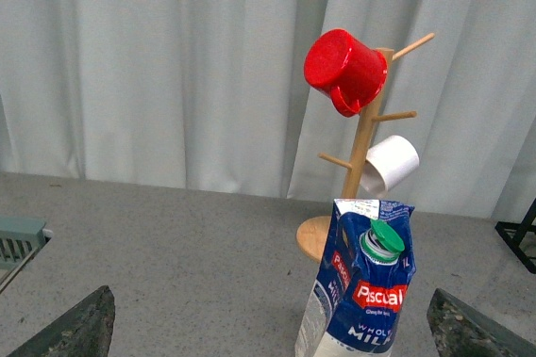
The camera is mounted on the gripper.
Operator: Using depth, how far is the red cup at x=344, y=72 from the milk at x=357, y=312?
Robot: 0.258 m.
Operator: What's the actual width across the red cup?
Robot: 0.092 m.
